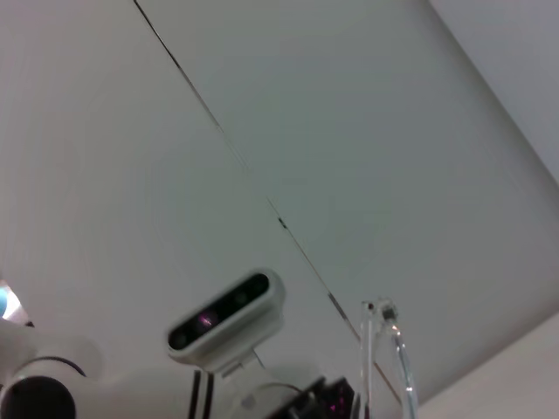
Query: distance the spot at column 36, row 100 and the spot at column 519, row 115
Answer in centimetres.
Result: 64.0
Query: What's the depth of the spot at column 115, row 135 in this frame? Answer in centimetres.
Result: 69.2
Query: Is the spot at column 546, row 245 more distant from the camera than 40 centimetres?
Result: yes
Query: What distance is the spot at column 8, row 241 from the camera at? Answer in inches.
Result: 27.1
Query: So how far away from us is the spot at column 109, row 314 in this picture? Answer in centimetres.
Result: 70.0
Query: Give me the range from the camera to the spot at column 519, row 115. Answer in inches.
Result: 28.7
